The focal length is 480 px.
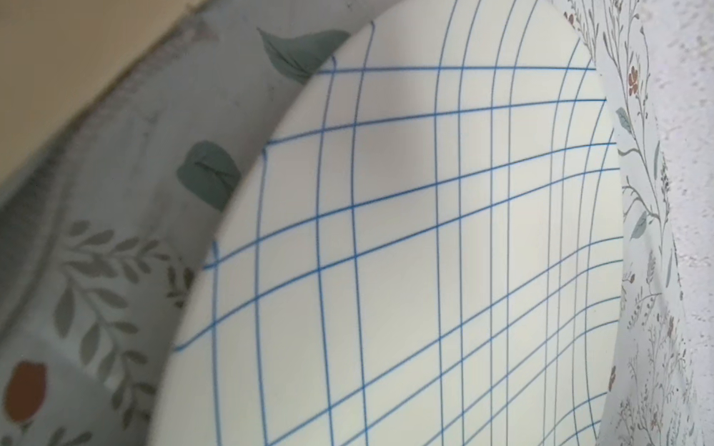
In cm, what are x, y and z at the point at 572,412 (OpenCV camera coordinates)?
(11.3, 9.3, 25.1)

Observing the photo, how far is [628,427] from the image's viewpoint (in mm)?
354

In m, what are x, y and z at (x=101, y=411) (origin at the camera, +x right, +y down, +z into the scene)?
(-0.049, 0.033, 0.092)

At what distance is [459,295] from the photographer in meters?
0.166

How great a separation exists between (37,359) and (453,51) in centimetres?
12.4

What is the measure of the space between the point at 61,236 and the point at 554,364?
8.51 inches

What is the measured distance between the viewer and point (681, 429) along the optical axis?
50.1 cm

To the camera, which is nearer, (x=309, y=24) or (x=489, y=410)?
(x=309, y=24)

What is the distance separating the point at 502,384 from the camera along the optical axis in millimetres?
196

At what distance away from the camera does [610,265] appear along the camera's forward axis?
256 millimetres

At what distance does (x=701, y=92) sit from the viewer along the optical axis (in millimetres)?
340

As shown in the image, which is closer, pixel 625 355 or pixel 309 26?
pixel 309 26

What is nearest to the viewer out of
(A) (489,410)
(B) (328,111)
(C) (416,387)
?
(B) (328,111)

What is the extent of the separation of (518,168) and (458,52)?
0.058m

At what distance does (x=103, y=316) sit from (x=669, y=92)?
15.56 inches

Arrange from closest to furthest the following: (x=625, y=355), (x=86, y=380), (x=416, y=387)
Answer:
(x=86, y=380)
(x=416, y=387)
(x=625, y=355)

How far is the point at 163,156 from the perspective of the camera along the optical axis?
0.310ft

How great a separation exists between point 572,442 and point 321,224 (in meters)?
0.211

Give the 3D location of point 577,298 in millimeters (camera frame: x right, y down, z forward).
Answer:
(112, 36, 244)

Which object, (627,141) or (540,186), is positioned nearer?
(540,186)

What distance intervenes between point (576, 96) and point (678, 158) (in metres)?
0.248

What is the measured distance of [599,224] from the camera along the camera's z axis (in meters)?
0.243

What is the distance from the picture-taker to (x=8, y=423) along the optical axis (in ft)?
0.269
